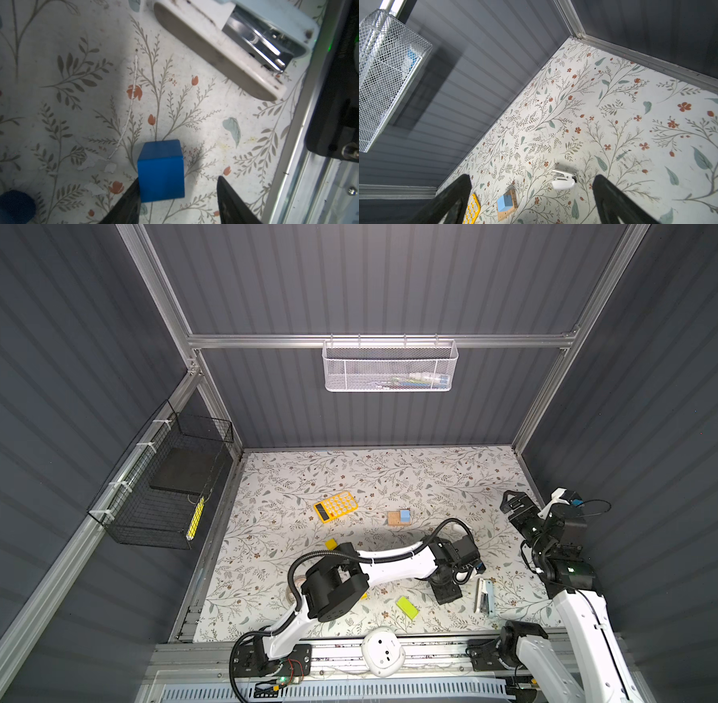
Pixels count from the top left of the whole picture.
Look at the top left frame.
the blue cube near column 161, row 172 lateral position vs fingertips - left: 1 centimetre
viewer distance to the blue cube near column 161, row 172 - 8 centimetres
Image vertical correction to aim the jaws at the blue cube near column 161, row 172 - up
